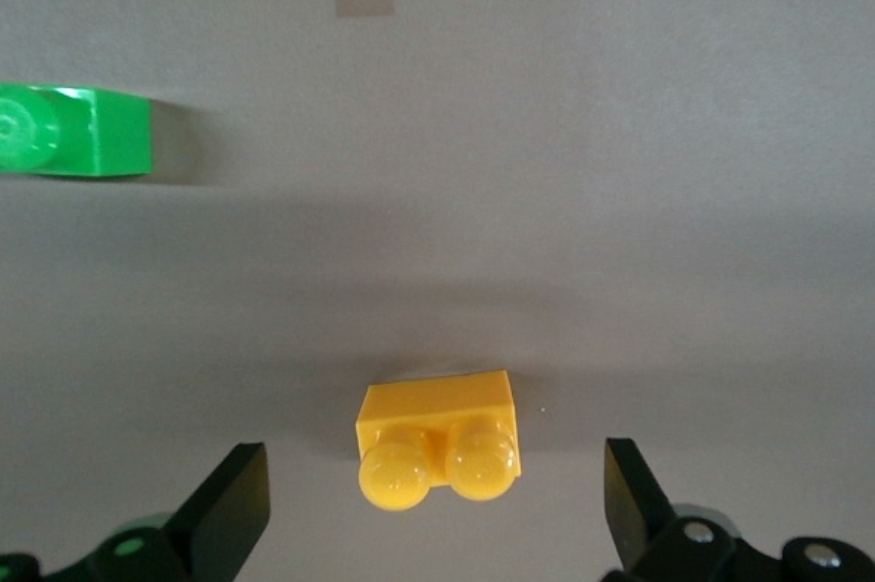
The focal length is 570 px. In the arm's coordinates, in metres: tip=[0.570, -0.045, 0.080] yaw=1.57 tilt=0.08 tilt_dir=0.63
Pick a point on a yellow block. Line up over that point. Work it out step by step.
Yellow block: pixel (438, 435)
Going straight down, the gripper lands at: (442, 348)
Error right in the image ≈ -0.002 m
Error up in the image ≈ -0.024 m
Image right, in the arm's axes = (cos(yaw), sin(yaw)) = (cos(1.57), sin(1.57)) = (0.001, 1.000)
Image up, in the arm's axes = (-sin(yaw), cos(yaw)) = (-1.000, 0.001)
Move = error right * image right + error up * image up = -0.002 * (0.001, 1.000) + (-0.024) * (-1.000, 0.001) = (0.024, -0.002) m
Goal = tip + move = (0.570, -0.045) + (0.024, -0.002) = (0.594, -0.047) m
Length of the move = sqrt(0.024^2 + (-0.002)^2) = 0.024 m
Lined up to begin with (within 0.02 m)? 0.024 >= 0.02, so no
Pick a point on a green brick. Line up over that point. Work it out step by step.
Green brick: pixel (74, 131)
Going straight down, the gripper lands at: (442, 348)
Error right in the image ≈ -0.120 m
Error up in the image ≈ 0.095 m
Image right, in the arm's axes = (cos(yaw), sin(yaw)) = (cos(1.57), sin(1.57)) = (0.001, 1.000)
Image up, in the arm's axes = (-sin(yaw), cos(yaw)) = (-1.000, 0.001)
Move = error right * image right + error up * image up = -0.120 * (0.001, 1.000) + 0.095 * (-1.000, 0.001) = (-0.095, -0.120) m
Goal = tip + move = (0.570, -0.045) + (-0.095, -0.120) = (0.475, -0.165) m
Length of the move = sqrt((-0.095)^2 + (-0.120)^2) = 0.153 m
Lined up to begin with (within 0.02 m)? 0.153 >= 0.02, so no
